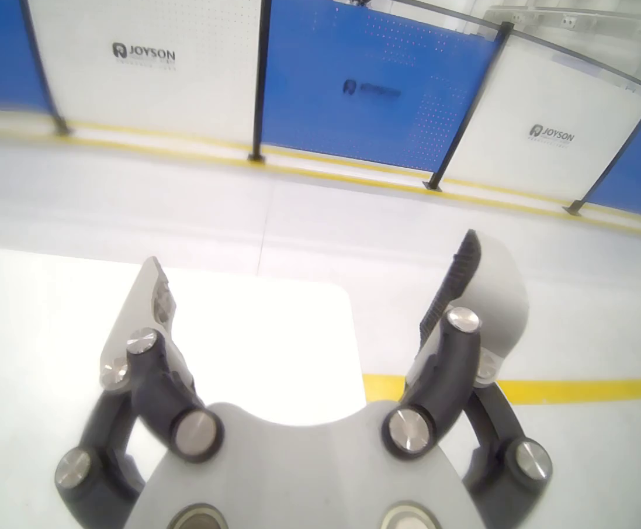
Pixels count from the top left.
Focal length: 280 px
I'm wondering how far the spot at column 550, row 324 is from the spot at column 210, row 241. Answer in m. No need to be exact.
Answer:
1.8 m
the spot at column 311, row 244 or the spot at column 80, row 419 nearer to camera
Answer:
the spot at column 80, row 419
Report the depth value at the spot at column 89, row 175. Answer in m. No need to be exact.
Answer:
1.6 m
